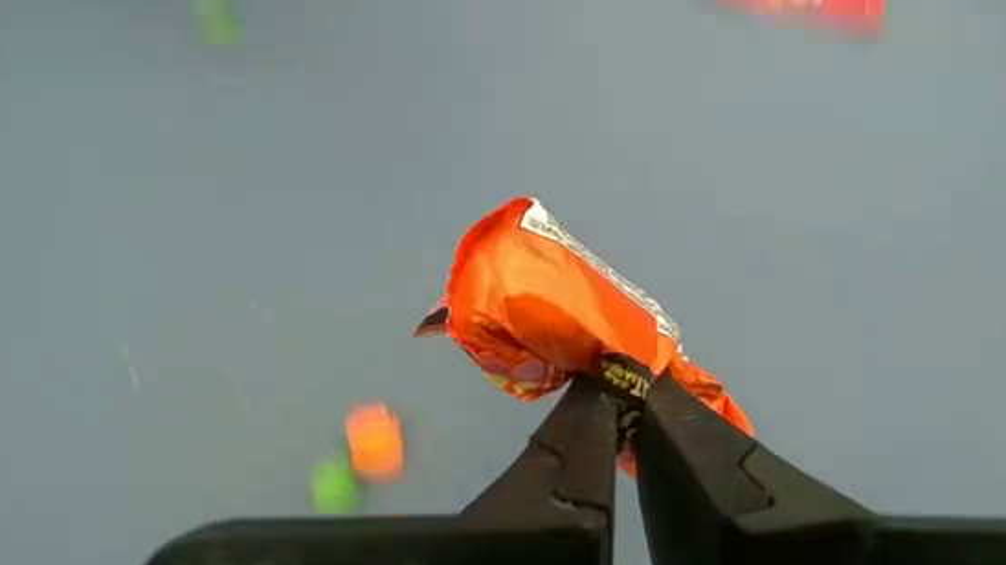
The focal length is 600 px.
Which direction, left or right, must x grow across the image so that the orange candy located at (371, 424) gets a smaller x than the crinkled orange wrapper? Right.
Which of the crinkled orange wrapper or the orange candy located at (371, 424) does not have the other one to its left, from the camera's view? The orange candy.
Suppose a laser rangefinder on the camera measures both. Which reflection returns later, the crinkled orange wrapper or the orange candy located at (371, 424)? The orange candy.
